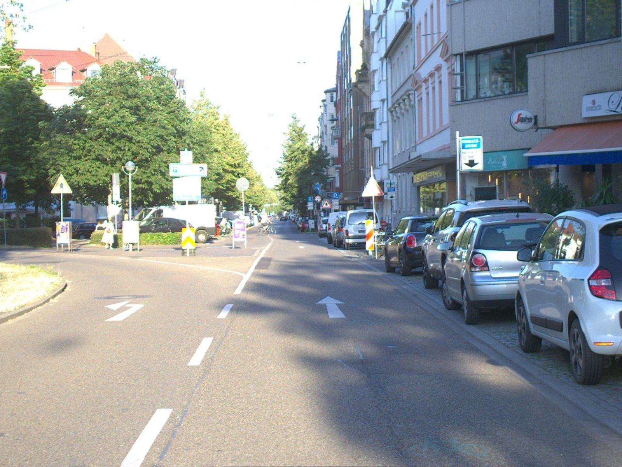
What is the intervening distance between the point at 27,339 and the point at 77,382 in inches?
192

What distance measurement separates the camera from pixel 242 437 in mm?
9421

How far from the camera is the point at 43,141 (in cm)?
7823

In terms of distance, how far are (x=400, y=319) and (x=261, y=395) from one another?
326 inches

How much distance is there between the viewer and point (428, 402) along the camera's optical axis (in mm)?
11223

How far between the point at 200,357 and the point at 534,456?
6.61 meters

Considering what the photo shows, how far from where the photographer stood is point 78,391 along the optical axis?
11.9 meters

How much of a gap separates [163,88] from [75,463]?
71905mm

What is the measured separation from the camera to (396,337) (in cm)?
1694

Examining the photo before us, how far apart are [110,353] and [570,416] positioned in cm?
656

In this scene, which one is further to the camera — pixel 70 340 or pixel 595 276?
pixel 70 340

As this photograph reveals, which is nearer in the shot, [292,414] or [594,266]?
[292,414]

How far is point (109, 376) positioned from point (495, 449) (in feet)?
16.9

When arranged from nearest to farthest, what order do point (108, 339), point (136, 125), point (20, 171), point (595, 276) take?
point (595, 276), point (108, 339), point (136, 125), point (20, 171)

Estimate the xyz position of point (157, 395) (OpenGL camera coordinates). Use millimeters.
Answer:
(-1342, -1402, -11627)

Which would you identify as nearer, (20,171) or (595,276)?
(595,276)

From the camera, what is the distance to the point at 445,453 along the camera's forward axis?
8.82m

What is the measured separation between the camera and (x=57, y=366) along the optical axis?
14.0 metres

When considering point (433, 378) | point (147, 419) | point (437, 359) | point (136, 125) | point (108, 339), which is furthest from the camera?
point (136, 125)

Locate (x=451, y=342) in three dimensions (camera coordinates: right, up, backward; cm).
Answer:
(172, -132, -1639)

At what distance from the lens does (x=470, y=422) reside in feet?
33.4

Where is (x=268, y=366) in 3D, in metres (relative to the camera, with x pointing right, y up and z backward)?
(-0.44, -1.37, -13.81)

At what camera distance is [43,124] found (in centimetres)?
7777
